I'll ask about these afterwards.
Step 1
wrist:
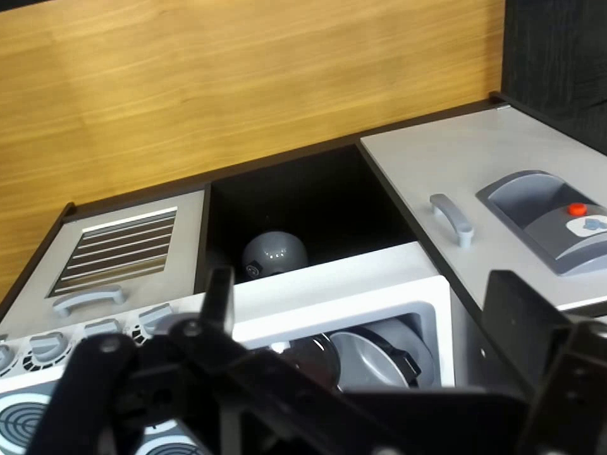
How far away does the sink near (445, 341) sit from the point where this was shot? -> 53.1 centimeters.
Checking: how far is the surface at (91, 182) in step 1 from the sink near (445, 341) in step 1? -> 74.7 centimeters.
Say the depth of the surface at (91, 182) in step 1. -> 92.9 centimeters.
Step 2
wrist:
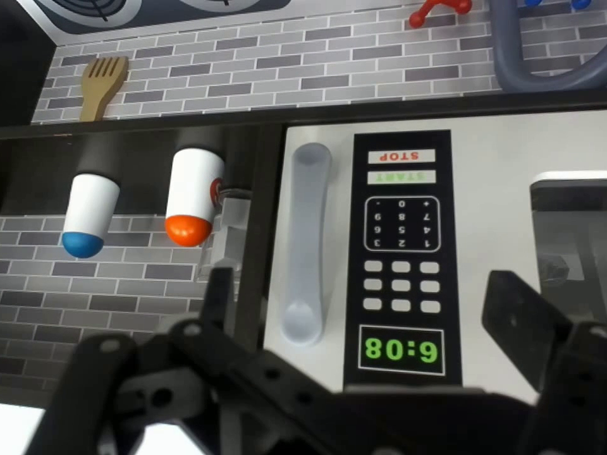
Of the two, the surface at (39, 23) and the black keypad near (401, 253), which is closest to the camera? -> The black keypad near (401, 253).
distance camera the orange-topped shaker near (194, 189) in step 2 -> 27.6 centimeters.
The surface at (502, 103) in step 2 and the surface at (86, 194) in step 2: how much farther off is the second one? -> 8.9 centimeters.
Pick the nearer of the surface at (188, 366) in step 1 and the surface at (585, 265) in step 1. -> The surface at (188, 366) in step 1.
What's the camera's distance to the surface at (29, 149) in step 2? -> 30.2 centimeters.
